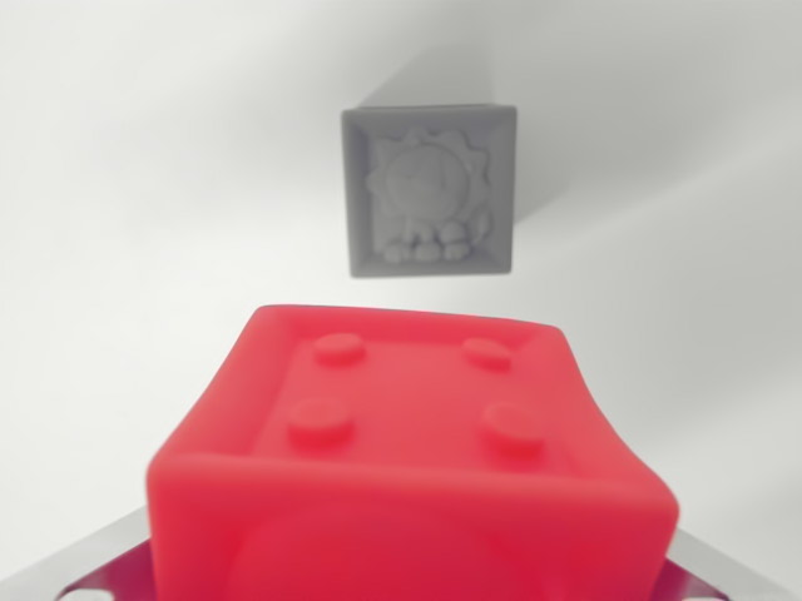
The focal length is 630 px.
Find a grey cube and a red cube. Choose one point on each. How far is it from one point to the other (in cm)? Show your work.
Grey cube: at (430, 169), depth ≈ 20.1 cm
Red cube: at (369, 453), depth ≈ 7.0 cm
Difference across the image ≈ 6.0 cm
Depth difference = 20.1 - 7.0 = 13.1 cm
Distance = √(difference across the image² + depth difference²) = √(6.0² + 13.1²) = 14.4 cm
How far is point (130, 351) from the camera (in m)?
0.276
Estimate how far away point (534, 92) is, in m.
0.242
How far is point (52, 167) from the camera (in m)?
0.252
